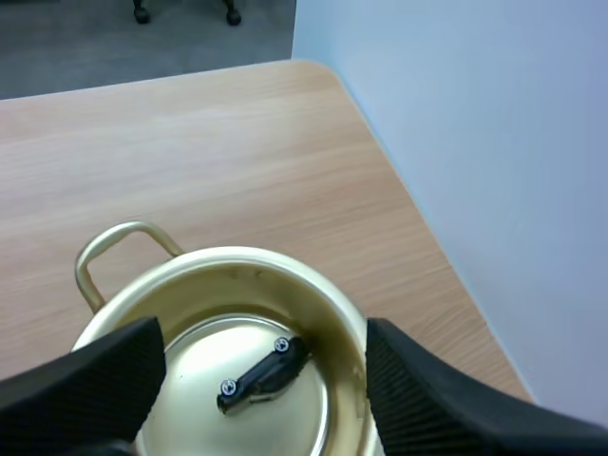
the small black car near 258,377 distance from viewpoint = 9.1 inches.
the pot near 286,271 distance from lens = 8.8 inches.
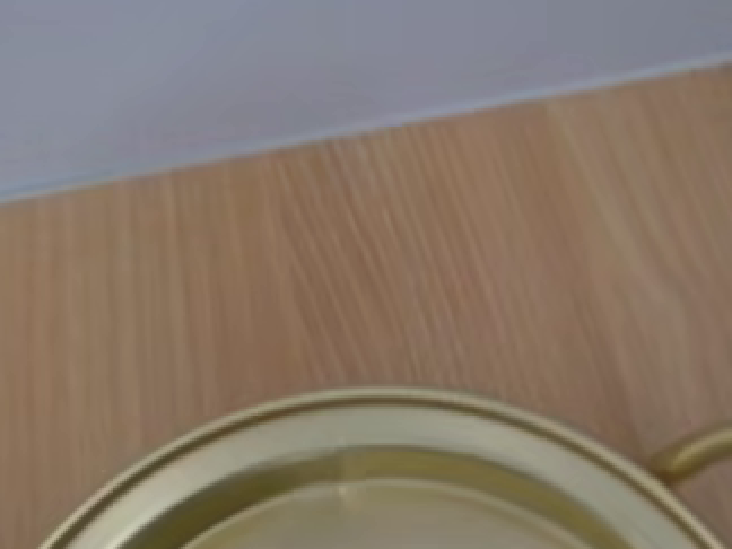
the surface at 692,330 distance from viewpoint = 10.1 inches.
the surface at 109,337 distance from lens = 10.9 inches.
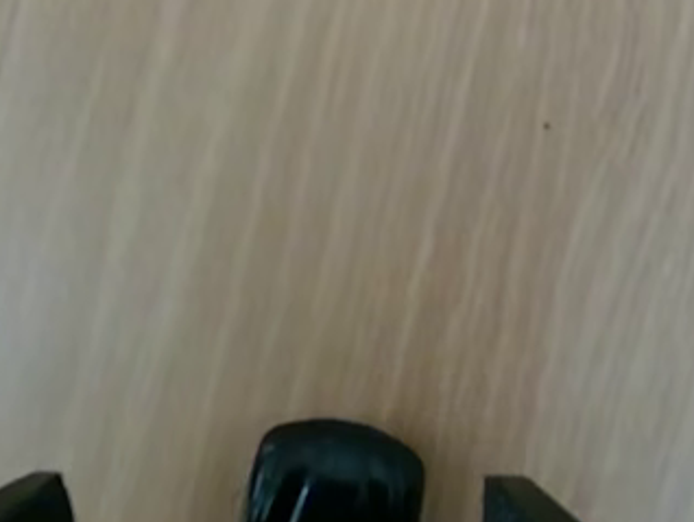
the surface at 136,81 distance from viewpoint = 6.0 inches.
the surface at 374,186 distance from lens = 5.8 inches.
